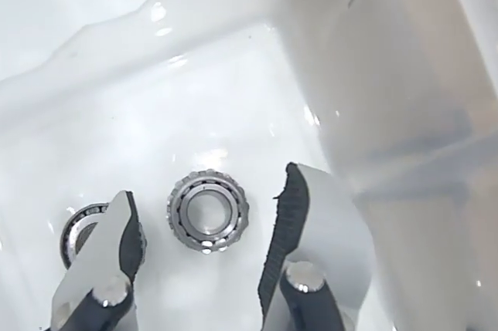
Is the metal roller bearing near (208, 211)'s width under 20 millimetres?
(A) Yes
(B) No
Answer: (B)
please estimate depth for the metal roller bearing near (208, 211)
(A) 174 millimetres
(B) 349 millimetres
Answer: (A)
